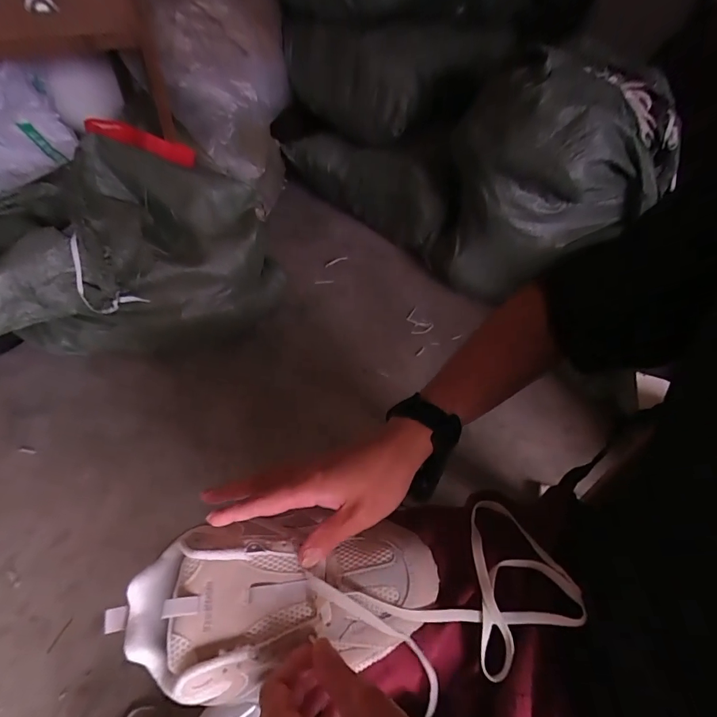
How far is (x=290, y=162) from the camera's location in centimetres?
195.8

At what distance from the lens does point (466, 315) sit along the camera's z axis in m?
1.31

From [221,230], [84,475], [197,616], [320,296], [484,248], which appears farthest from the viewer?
[320,296]

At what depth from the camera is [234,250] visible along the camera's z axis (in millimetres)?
985

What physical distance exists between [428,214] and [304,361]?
2.209ft

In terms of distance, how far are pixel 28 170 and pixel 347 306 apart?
3.818 ft

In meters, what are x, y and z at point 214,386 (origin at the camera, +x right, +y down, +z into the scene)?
(-0.388, 0.075, 1.061)

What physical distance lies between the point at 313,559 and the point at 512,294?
1185mm

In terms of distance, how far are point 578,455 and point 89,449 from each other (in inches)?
47.58

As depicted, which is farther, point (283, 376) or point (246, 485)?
point (283, 376)

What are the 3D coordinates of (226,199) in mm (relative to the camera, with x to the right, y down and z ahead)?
(-356, -424, 1058)

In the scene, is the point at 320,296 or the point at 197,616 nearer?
the point at 197,616

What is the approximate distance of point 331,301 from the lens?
1.40 m

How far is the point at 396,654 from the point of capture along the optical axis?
32.4cm

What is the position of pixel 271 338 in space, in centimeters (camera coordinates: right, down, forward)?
(-25.9, -5.9, 117.6)

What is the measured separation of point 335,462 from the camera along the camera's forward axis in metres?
1.07

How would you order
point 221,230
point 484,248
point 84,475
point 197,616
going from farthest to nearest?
point 484,248, point 221,230, point 84,475, point 197,616

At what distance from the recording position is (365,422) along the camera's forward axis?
1105mm

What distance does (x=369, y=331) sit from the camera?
1293mm

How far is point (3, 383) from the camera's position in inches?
44.23

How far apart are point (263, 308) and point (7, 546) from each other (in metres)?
0.80

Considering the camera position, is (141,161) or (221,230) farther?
(221,230)

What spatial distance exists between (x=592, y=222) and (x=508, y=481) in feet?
2.42
